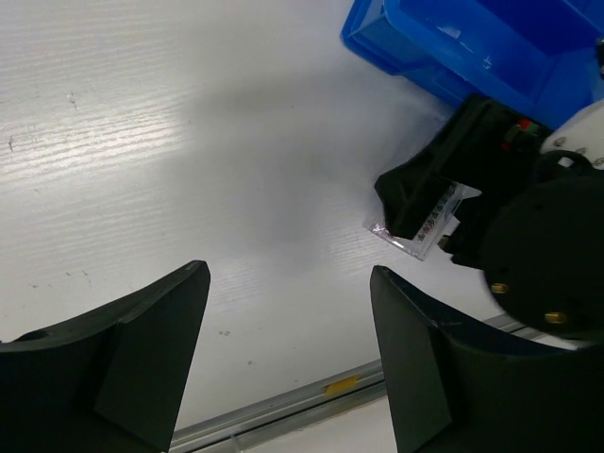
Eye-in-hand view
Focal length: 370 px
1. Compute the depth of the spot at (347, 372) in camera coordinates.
372mm.
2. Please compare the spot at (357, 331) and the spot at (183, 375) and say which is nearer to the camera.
The spot at (183, 375).
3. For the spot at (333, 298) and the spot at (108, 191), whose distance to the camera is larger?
The spot at (333, 298).
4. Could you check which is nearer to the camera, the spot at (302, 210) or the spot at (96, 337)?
The spot at (96, 337).
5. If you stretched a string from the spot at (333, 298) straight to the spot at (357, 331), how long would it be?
47mm.
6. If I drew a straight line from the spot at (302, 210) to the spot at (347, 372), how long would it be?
176mm.
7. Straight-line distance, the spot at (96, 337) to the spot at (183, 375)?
55mm.
